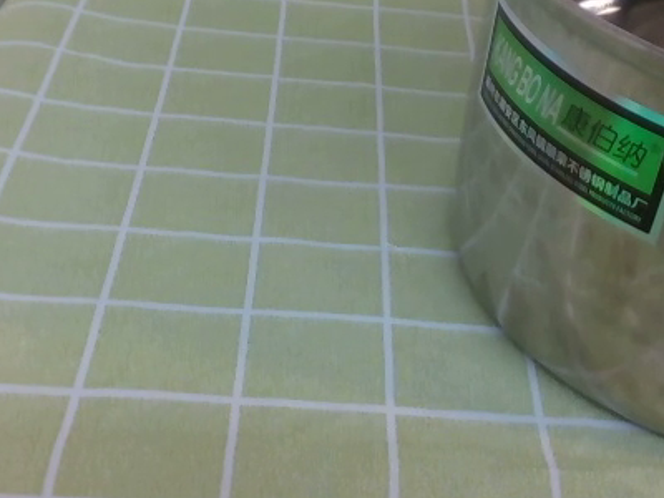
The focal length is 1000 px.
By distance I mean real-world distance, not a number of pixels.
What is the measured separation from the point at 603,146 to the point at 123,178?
209mm

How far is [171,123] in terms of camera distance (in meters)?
0.45

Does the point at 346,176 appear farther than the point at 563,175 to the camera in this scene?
Yes

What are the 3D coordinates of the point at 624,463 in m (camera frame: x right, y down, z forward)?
(0.093, 0.068, 0.313)

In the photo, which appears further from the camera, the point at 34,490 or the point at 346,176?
the point at 346,176

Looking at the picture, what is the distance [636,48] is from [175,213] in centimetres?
20.3

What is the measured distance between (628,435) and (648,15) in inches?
7.73

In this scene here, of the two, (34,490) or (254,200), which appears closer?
(34,490)

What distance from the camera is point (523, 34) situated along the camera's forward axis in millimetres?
295

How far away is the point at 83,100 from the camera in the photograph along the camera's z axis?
45.9 cm

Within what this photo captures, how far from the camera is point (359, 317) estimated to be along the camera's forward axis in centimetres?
35.7

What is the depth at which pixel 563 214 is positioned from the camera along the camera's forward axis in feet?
1.00

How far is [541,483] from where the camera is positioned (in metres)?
0.30

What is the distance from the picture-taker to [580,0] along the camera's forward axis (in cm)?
40.9

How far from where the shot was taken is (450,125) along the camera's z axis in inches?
18.42

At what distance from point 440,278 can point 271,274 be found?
0.210ft

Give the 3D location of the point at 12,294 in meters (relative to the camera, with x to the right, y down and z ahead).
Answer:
(-0.110, 0.016, 0.354)

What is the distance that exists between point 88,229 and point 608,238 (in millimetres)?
196

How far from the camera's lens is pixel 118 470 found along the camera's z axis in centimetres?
29.7

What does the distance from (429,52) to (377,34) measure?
0.102 ft

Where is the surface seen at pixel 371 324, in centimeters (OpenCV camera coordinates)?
(1.4, 2.7, 35.5)
